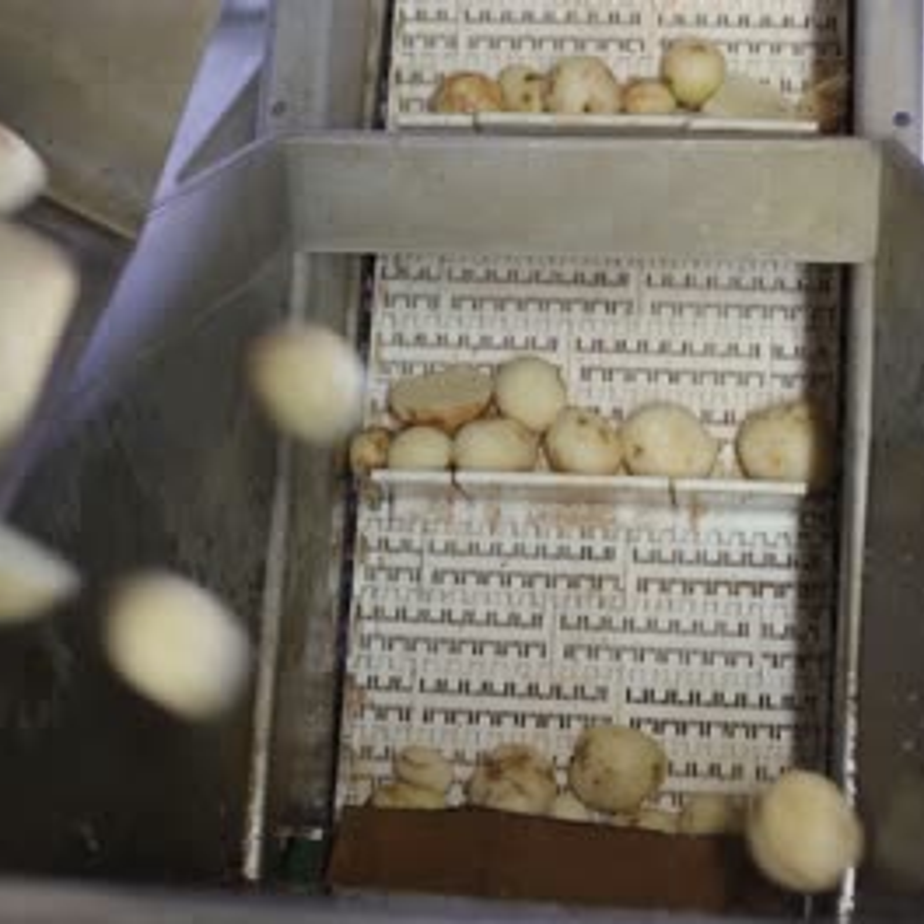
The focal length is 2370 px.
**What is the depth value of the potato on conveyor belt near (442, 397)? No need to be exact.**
Approx. 187 cm

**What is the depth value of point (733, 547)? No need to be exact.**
Approx. 187 cm

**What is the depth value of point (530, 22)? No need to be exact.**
Approx. 194 cm

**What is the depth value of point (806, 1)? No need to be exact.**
Approx. 191 cm

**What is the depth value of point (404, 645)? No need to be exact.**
Approx. 189 cm

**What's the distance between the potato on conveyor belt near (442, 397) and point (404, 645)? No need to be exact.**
Approx. 20 cm

